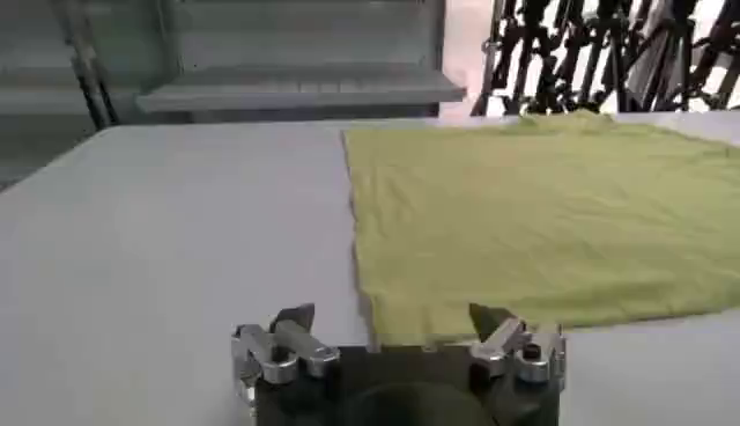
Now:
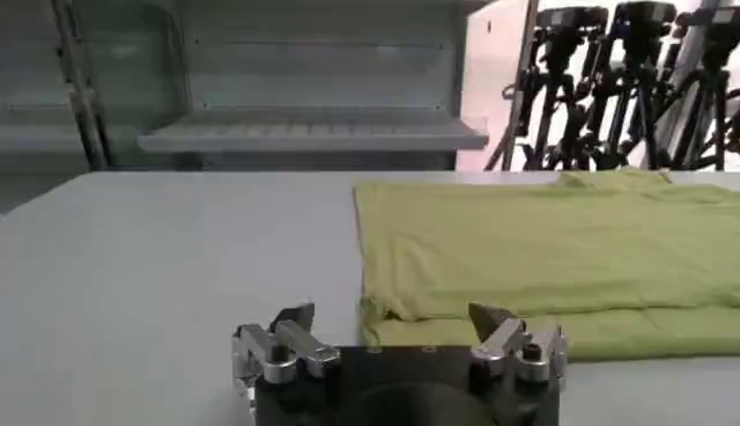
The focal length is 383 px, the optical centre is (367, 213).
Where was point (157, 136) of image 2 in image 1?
[155, 95]
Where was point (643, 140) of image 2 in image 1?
[615, 90]
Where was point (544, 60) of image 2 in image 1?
[520, 12]
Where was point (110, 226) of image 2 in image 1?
[145, 166]
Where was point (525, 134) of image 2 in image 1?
[504, 86]
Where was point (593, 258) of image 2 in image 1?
[532, 177]
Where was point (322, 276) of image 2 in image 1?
[321, 194]
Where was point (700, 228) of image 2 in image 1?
[621, 155]
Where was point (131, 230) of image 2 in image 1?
[164, 169]
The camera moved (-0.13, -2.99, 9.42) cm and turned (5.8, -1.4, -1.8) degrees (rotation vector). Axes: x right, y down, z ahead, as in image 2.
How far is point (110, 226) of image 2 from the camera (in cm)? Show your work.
In image 1: (145, 166)
Lens distortion: small
Without the rotation = (145, 166) rotated by (-5.8, 1.4, 1.8) degrees = (160, 199)
Disparity in x = 160 - 110 = 50 px
Pixels from centre = 160 - 367 = -207 px
Depth = (focal length × move right - pixels from centre × move ahead) / disparity = (383 × (-0.13) - (-207) × 9.42) / 50 = (-49.79 - (-1949.94)) / 50 = 1900.15 / 50 = 38.0 cm
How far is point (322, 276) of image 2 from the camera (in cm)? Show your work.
In image 1: (321, 194)
Lens distortion: small
Without the rotation = (321, 194) rotated by (-5.8, 1.4, 1.8) degrees = (330, 232)
Disparity in y = 232 - 276 = -44 px
Pixels from centre = 232 - 213 = 19 px
Depth = (focal length × move down - pixels from centre × move ahead) / disparity = (383 × (-2.99) - 19 × 9.42) / (-44) = (-1145.17 - 178.98) / (-44) = -1324.15 / (-44) = 30.1 cm
